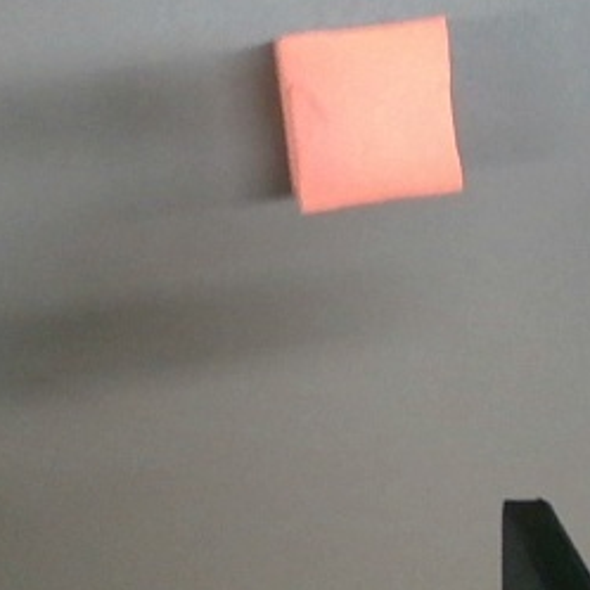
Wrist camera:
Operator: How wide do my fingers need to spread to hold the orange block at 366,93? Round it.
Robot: ~6 centimeters.
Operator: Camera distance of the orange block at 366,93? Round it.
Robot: ~33 centimeters.
